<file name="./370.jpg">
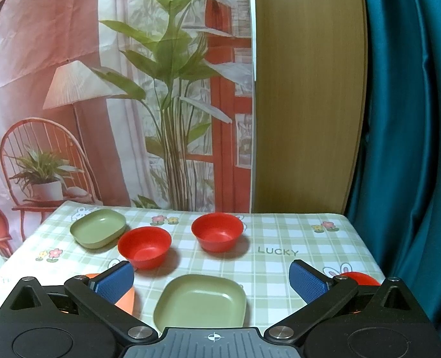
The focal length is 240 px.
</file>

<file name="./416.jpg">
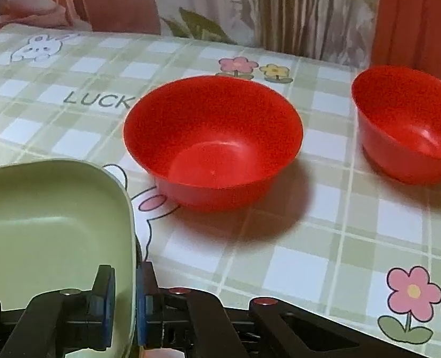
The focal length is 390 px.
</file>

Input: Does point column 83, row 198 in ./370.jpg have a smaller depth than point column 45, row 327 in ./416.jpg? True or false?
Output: False
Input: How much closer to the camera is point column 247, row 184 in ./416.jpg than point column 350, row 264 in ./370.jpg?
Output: 24.5 cm
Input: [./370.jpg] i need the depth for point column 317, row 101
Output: Around 60.3 cm
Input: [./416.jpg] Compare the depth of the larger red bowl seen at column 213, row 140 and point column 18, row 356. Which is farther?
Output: The larger red bowl seen at column 213, row 140
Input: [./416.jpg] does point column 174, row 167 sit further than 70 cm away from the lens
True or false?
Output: False
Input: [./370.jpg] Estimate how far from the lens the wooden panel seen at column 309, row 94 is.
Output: Around 59.9 cm
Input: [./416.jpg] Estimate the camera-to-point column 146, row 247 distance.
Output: Around 25.7 cm
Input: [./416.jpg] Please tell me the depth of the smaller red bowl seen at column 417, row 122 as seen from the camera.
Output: Around 33.1 cm
